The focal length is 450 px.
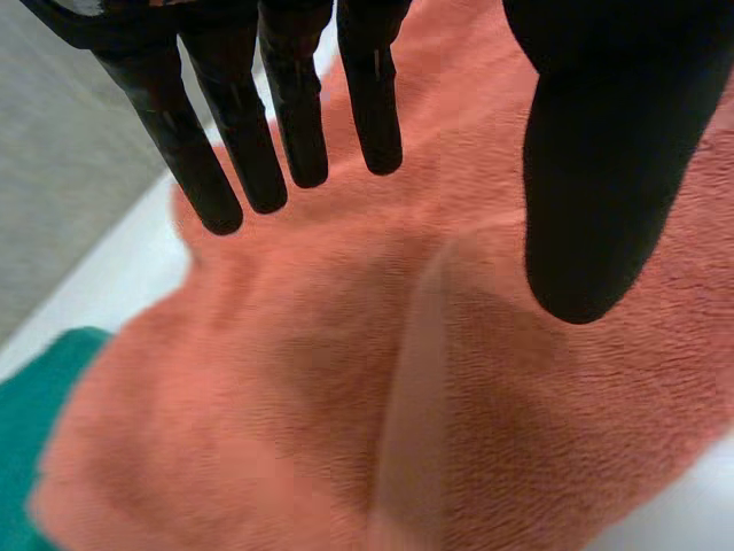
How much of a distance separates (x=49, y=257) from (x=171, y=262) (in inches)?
10.91

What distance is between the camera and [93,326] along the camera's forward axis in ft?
1.252

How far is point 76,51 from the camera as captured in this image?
20.91 inches

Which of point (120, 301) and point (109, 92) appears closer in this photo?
point (120, 301)

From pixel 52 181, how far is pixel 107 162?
6.6 centimetres

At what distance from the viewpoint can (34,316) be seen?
0.522 meters

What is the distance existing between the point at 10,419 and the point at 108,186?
0.341m

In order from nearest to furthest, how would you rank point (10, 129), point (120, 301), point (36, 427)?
point (36, 427) → point (120, 301) → point (10, 129)

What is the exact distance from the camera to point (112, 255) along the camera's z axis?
1.618 feet

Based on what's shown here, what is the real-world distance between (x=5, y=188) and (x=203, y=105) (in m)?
0.263

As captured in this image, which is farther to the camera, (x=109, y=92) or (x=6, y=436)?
(x=109, y=92)

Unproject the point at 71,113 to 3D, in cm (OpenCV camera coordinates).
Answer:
(-35.6, -20.0, 53.5)

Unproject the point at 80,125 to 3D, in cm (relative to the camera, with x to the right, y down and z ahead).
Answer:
(-35.0, -18.7, 54.3)

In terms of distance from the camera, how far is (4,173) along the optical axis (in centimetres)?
49.8

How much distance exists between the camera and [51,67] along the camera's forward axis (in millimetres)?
516

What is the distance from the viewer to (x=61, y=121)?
52.9cm

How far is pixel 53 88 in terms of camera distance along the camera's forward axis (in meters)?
0.520

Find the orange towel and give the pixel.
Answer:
[380, 389]
